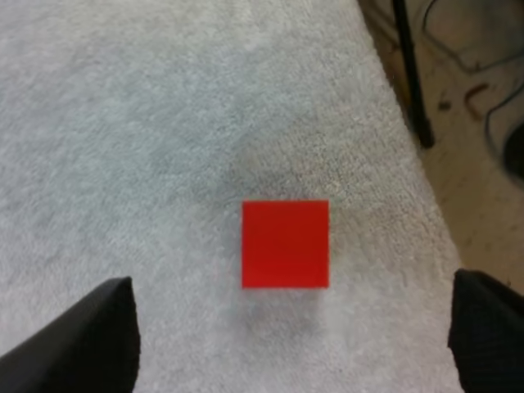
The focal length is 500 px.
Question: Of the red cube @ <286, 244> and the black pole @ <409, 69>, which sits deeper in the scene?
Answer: The black pole, I'd say.

